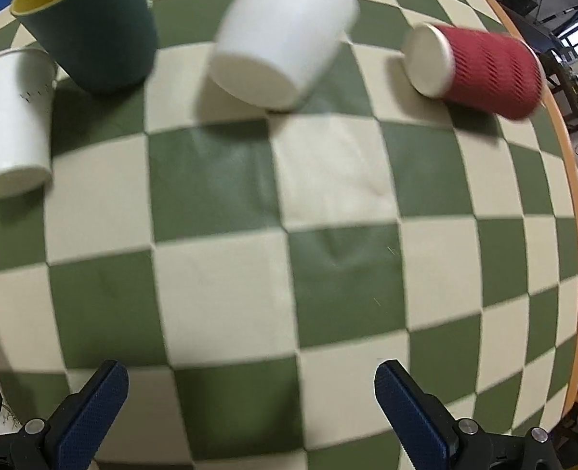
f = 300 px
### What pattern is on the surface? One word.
Checkered

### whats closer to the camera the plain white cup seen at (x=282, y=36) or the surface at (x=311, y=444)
plain white cup seen at (x=282, y=36)

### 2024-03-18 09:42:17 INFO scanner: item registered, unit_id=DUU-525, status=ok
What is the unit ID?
DUU-525

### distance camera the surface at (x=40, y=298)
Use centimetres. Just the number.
14.7

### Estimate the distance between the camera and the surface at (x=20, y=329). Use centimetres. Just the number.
13.8

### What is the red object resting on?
The table surface

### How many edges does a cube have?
A cube has 12 edges.

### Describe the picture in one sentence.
A gripper's two blue-grey fingers reach over a green and cream checked surface with white, dark and red rounded objects near its far edge.

